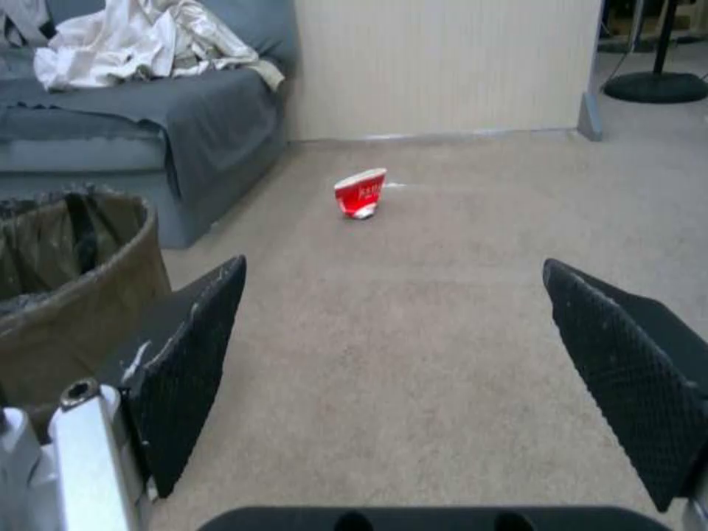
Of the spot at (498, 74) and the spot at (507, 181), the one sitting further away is the spot at (498, 74).
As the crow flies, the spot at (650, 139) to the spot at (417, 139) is 0.8 m.
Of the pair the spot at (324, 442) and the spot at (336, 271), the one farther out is the spot at (336, 271).
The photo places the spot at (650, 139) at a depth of 1.2 m.
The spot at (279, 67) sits 1.3 m from the camera.
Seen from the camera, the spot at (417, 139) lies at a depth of 1.4 m.
